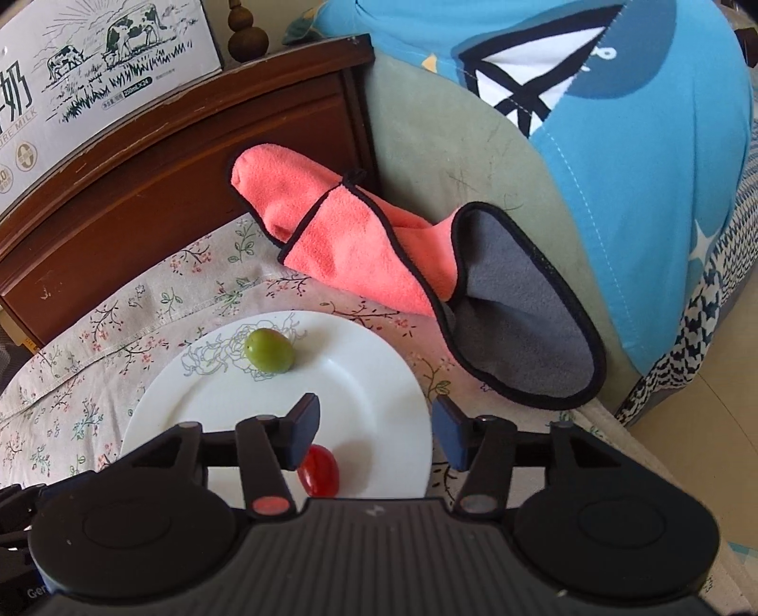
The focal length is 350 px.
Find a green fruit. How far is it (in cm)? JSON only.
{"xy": [269, 351], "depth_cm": 22.1}
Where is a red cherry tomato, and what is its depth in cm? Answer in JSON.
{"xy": [320, 473], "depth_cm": 16.3}
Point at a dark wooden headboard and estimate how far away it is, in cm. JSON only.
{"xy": [148, 189], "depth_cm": 25.8}
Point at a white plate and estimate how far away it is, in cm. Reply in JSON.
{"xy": [374, 429], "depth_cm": 19.0}
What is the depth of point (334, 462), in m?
0.174
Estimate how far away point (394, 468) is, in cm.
16.8
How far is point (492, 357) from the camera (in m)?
0.203
